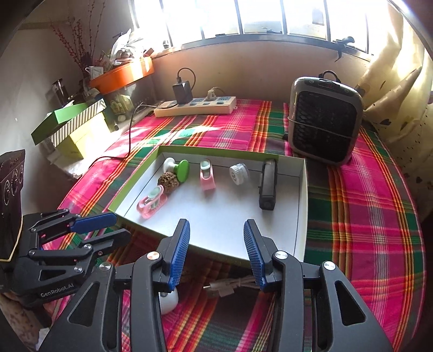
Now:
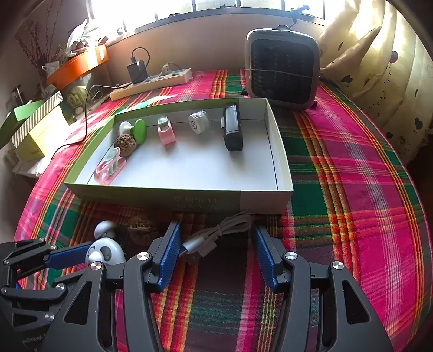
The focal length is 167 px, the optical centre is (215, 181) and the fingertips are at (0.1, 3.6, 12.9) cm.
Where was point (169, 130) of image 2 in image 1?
[211, 178]
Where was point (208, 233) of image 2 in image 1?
[230, 281]
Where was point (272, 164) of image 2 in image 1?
[295, 228]
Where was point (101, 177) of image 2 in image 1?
[143, 211]
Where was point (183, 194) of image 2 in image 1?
[215, 254]
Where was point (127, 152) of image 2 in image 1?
[170, 190]
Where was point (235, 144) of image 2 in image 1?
[267, 206]
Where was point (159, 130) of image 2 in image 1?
[201, 176]
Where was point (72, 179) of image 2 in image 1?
[115, 205]
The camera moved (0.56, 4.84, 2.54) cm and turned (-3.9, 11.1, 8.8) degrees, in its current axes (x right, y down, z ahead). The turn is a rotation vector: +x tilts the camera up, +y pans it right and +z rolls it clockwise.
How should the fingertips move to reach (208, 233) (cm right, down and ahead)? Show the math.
Match in image 1: (230, 281)
Lens distortion: too large to triangulate
Depth by eye ≈ 12.0 cm
Right of the camera ≈ -0.5 cm
Down from the camera ≈ 3.9 cm
From the fingertips = (right, down, depth) − fingertips = (-0.5, 3.9, 12.0) − (0.1, 3.6, 12.9) = (-0.6, 0.3, -0.9) cm
Between the fingers? yes
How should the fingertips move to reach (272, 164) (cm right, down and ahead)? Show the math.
Match in image 1: (295, 228)
Lens distortion: too large to triangulate
Depth by eye ≈ 16.6 cm
Right of the camera ≈ 5.9 cm
Down from the camera ≈ -1.8 cm
From the fingertips = (right, down, depth) − fingertips = (5.9, -1.8, 16.6) − (0.1, 3.6, 12.9) = (5.8, -5.4, 3.7) cm
Between the fingers? no
